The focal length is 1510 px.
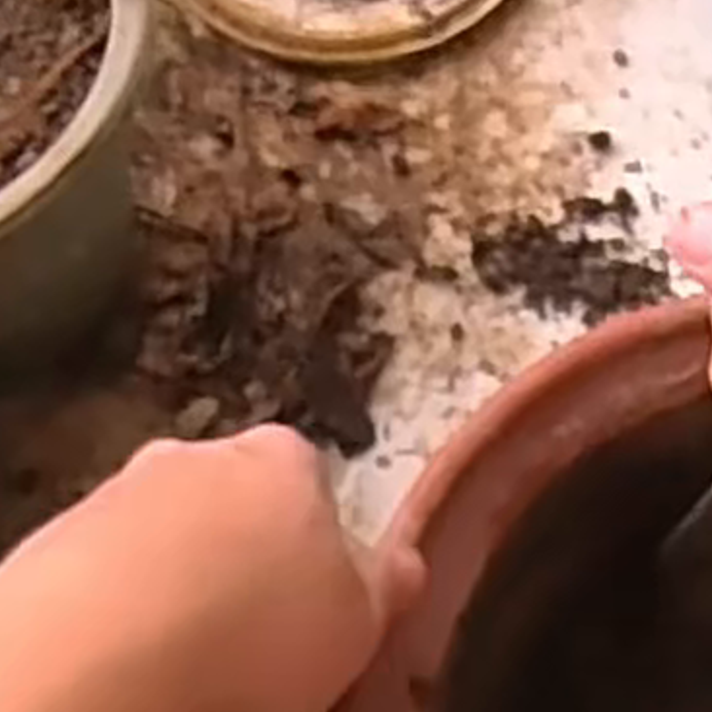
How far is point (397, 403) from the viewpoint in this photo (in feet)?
2.205

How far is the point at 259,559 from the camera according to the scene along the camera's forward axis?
331 mm

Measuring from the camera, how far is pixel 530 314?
2.257 ft

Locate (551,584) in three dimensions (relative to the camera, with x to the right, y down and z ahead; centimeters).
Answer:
(7.1, 8.2, 55.5)

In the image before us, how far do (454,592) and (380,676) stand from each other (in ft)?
0.123

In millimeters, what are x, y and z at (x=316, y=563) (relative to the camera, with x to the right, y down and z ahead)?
(-9, 46, 345)

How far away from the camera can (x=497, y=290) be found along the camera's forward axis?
693mm

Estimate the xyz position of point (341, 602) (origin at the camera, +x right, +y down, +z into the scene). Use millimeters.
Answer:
(-3, 55, 350)

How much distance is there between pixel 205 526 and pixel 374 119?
0.431 m

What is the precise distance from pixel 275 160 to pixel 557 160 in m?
0.137

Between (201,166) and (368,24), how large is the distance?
111 mm

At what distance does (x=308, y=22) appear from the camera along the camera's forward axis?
75.3 cm

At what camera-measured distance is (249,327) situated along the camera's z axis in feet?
2.242

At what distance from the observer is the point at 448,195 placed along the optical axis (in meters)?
0.716

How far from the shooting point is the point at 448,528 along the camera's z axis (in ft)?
1.459

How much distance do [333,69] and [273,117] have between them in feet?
0.129

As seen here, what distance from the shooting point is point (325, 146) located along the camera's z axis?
734 mm
